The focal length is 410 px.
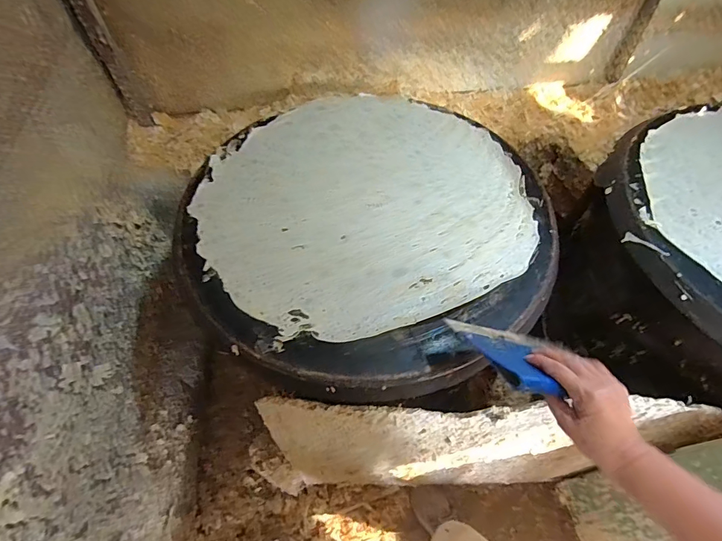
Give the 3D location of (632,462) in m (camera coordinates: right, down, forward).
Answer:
(0.253, 0.179, 0.366)

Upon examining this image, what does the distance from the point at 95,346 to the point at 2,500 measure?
0.266m

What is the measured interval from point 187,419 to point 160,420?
13.9cm

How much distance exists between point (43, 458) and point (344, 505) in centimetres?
68.9

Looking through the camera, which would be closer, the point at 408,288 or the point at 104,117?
the point at 408,288

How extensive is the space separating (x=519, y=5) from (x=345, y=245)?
2.307 ft

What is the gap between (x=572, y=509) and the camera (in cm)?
96.1

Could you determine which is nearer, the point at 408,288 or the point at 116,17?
the point at 408,288

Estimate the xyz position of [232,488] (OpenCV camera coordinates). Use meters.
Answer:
(-0.322, 0.552, 1.049)

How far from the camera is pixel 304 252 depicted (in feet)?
2.085

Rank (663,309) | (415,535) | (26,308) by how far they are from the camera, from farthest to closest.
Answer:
(415,535) → (663,309) → (26,308)

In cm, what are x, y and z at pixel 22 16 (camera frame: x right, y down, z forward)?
(-52.0, -39.2, 65.5)

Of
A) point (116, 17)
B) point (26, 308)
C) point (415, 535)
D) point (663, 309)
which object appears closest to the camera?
point (26, 308)

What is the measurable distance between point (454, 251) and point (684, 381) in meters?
0.519

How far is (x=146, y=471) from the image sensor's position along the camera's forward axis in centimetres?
83.8

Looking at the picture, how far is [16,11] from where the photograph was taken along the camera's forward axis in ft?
2.113

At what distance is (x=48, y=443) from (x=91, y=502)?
5.57 inches

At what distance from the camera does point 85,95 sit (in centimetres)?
80.2

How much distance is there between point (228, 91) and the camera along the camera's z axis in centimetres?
98.5

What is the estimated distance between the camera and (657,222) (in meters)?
0.647

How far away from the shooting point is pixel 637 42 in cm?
91.5

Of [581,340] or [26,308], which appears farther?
[581,340]

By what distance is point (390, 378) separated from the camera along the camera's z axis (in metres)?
0.525
